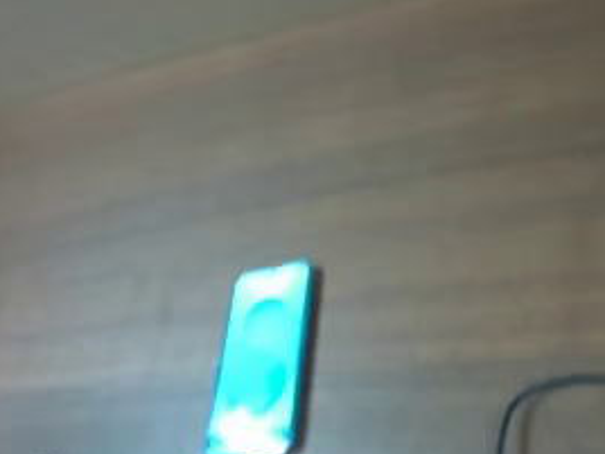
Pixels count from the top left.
Prompt: Say the depth of the surface at (276, 400). Report lengths in m.
Response: Around 0.502 meters.

Prompt: Which one is deeper in the image, the surface at (195, 450) or the surface at (91, 132)?
Response: The surface at (91, 132) is more distant.

Prompt: What's the camera depth reading for the surface at (233, 1) in m?
Response: Depth: 0.748 meters.

